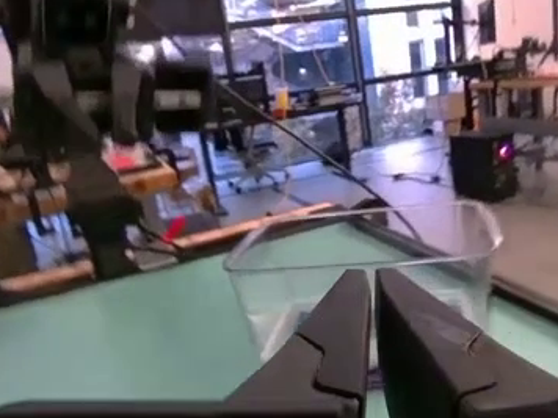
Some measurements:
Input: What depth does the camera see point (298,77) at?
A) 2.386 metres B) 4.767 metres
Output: B
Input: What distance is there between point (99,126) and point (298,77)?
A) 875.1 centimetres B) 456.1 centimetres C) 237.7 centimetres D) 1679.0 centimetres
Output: B
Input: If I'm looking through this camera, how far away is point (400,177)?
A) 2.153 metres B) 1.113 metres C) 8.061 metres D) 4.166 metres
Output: D
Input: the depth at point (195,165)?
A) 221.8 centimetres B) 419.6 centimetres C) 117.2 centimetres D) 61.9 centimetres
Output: B
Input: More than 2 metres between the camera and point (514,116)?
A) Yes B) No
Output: A
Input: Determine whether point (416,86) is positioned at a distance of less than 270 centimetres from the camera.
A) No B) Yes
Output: A
